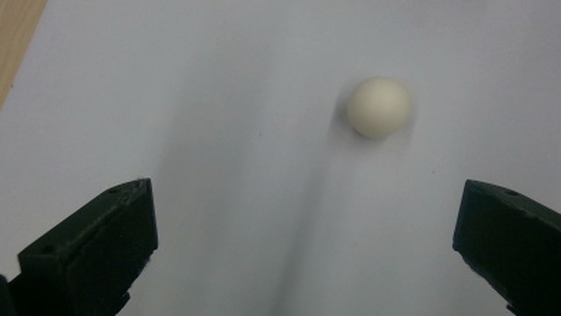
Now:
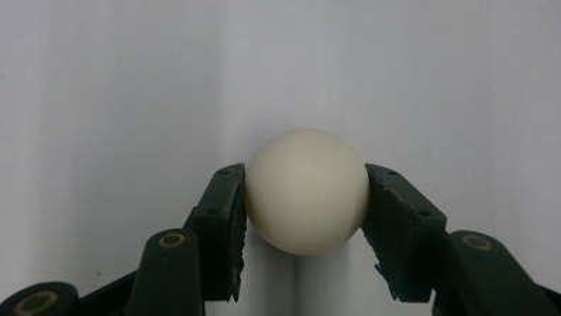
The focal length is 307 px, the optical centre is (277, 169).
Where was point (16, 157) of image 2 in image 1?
[232, 71]
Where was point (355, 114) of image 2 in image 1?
[415, 85]
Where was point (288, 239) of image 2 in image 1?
[368, 116]
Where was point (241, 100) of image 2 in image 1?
[353, 66]
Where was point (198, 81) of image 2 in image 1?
[333, 52]
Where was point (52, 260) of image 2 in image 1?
[236, 123]
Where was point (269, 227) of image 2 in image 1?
[360, 110]
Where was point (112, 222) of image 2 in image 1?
[270, 111]
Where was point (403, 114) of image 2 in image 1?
[443, 90]
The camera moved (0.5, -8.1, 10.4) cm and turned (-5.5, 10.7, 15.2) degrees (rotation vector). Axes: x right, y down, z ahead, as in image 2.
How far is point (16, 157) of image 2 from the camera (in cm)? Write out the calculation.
Same point in image 1: (232, 71)
Lens distortion: small
With the camera's turn undone = (232, 71) rotated by (5.5, -10.7, -15.2) degrees = (138, 56)
Shift in x = 138 − 16 = 122 px
Pixels from centre = 138 − 277 = -139 px
Depth = (focal length × move right − pixels from centre × move ahead) / shift = (307 × 0.5 − (-139) × 10.4) / 122 = (153.5 − (-1445.6)) / 122 = 1599.1 / 122 = 13.1 cm
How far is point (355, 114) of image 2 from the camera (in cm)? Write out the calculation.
Same point in image 1: (415, 85)
Lens distortion: small
With the camera's turn undone = (415, 85) rotated by (5.5, -10.7, -15.2) degrees = (325, 33)
Shift in y = 33 − 114 = -81 px
Pixels from centre = 33 − 169 = -136 px
Depth = (focal length × move down − pixels from centre × move ahead) / shift = (307 × (-8.1) − (-136) × 10.4) / (-81) = (-2486.7 − (-1414.4)) / (-81) = -1072.3 / (-81) = 13.2 cm
